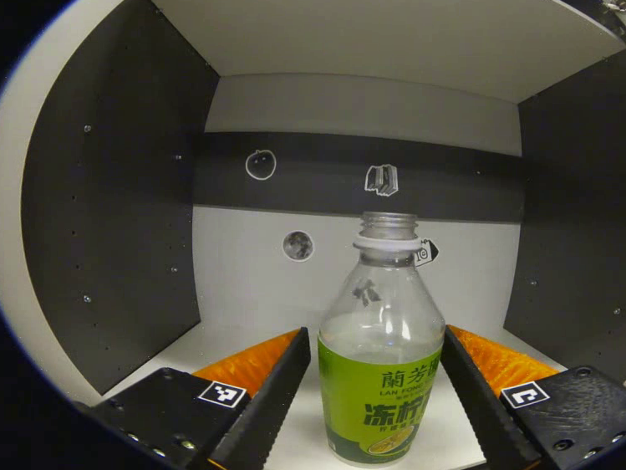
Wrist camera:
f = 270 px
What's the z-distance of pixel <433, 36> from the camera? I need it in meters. It's about 0.185 metres away.
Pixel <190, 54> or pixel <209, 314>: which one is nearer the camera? Pixel <190, 54> is the nearer one.
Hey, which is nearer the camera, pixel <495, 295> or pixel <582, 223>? Pixel <582, 223> is closer.
